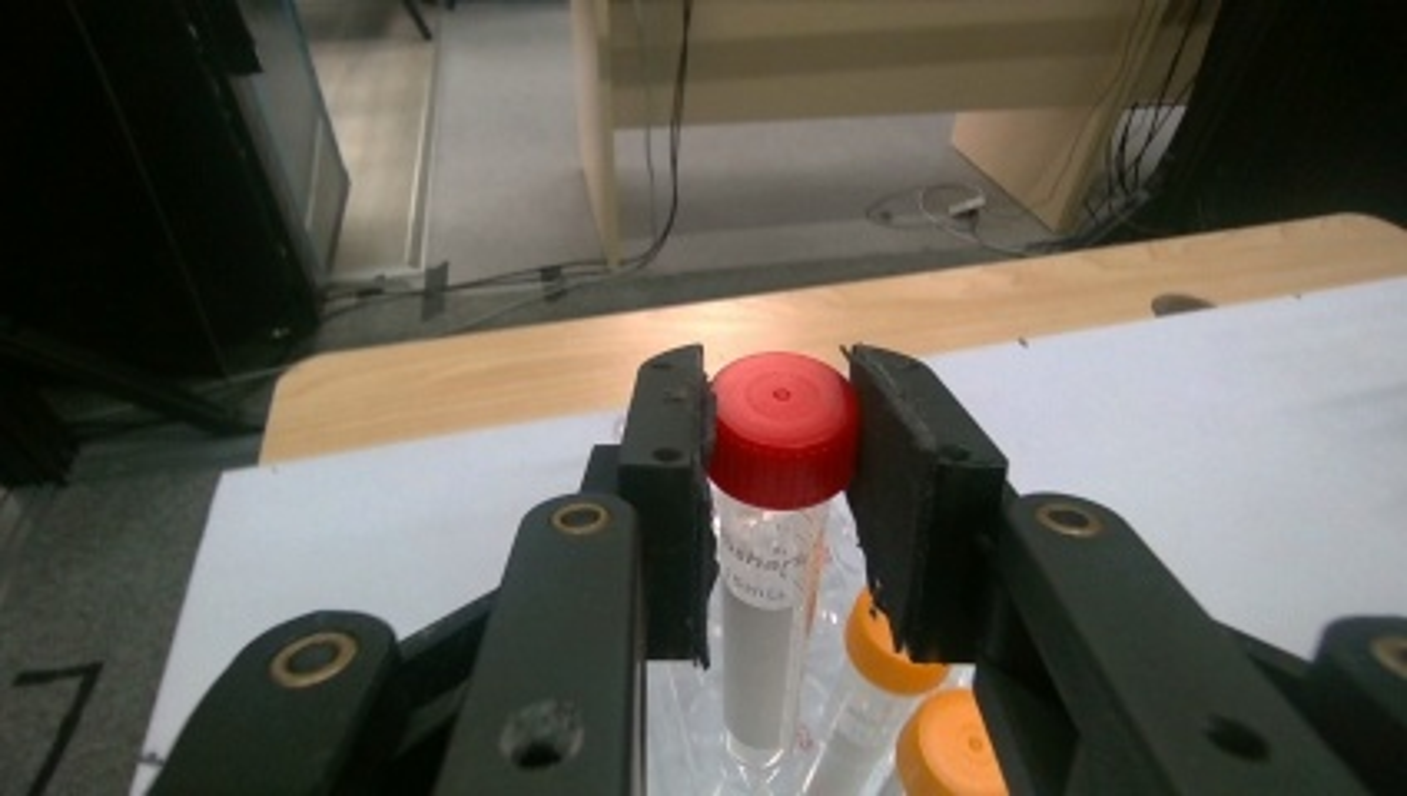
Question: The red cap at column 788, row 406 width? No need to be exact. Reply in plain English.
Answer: About 19 mm, judging by the image.

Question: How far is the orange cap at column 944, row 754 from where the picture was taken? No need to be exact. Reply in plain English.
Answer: Estimated at 117 mm.

